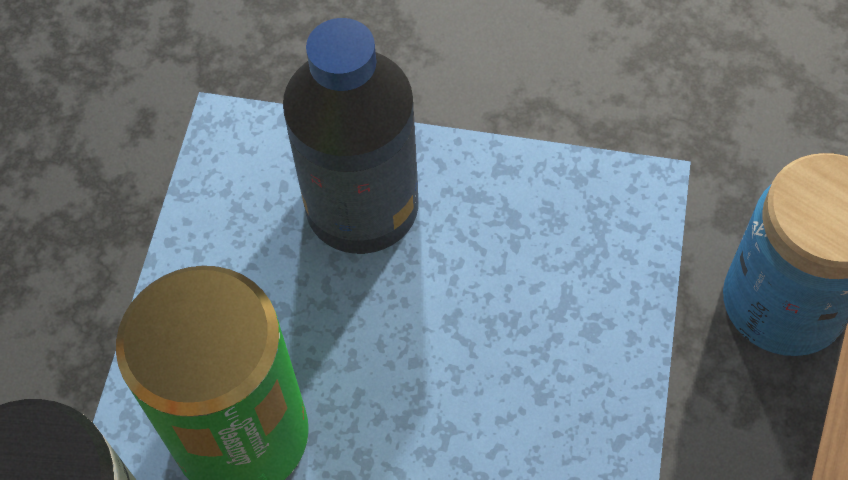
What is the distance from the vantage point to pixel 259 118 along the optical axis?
0.696 metres

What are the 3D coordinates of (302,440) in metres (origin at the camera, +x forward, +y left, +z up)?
(0.590, 0.057, -0.095)

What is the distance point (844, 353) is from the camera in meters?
1.341

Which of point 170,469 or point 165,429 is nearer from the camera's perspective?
point 165,429

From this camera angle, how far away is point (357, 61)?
1.775ft

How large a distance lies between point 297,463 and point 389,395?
0.057 meters

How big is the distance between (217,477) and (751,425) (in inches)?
10.08

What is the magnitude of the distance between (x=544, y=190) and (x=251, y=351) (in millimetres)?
229

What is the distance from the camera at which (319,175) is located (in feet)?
1.938

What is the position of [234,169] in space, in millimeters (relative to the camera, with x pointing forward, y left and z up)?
(680, 103, 38)

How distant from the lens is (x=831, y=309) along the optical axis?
56.8cm

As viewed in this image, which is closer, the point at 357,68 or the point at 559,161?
the point at 357,68

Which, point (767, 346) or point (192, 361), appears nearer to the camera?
point (192, 361)

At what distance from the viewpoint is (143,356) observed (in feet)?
1.632

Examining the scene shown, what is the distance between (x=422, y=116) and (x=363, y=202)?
105 millimetres

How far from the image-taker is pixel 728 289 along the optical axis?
62.0 centimetres

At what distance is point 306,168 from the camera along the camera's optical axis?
594 millimetres

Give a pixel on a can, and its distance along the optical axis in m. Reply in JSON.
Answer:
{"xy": [214, 375], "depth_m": 0.493}
